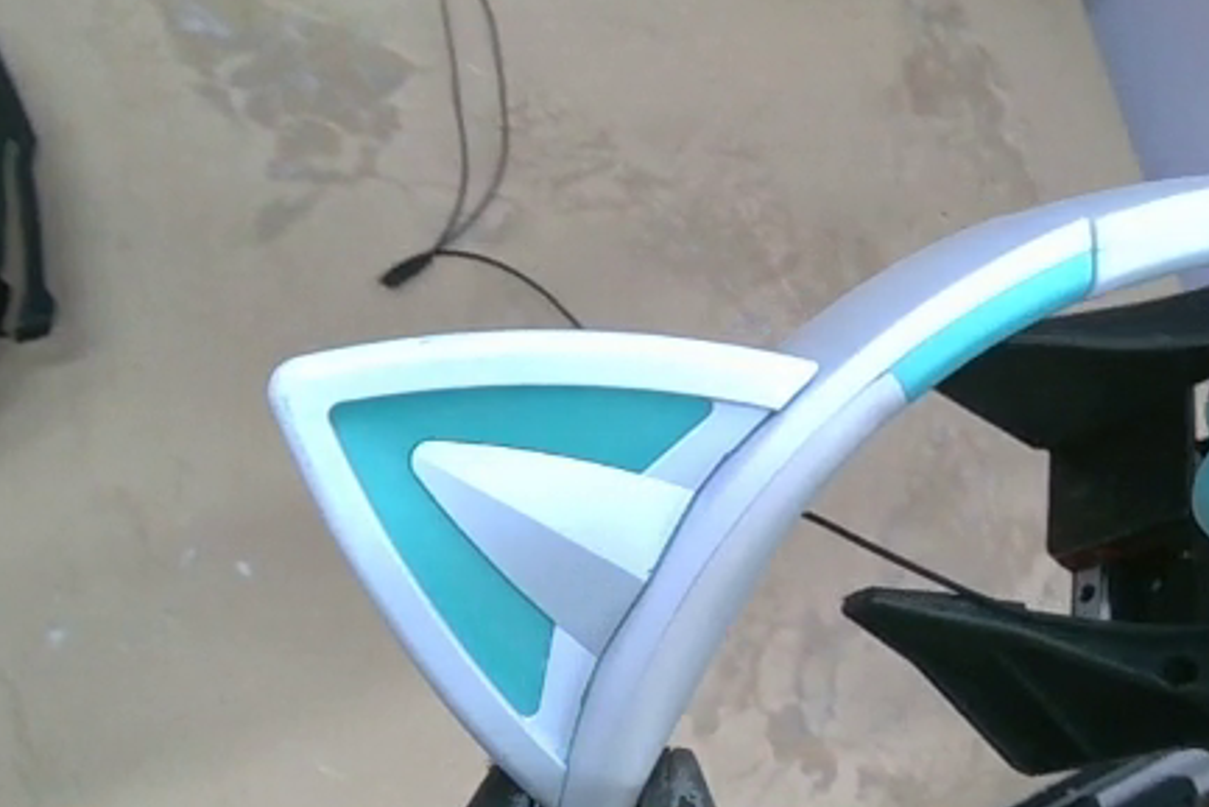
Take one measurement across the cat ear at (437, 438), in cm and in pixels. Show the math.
Real span ≈ 4.0 cm
Opposite edges: (302, 357), (653, 569)
Span in pixels = sqrt((653 - 302)^2 + (569 - 357)^2) = 410 px
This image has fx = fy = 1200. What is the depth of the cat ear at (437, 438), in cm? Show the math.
Depth = focal length * real span / span in pixels = 1200 * 4.0 / 410 = 11.7 cm
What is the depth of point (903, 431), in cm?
65.3
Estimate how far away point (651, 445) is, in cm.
11.9
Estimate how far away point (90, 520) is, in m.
0.45
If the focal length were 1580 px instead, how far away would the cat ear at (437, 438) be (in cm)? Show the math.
Depth = focal length * real span / span in pixels = 1580 * 4.0 / 410 = 15.4 cm
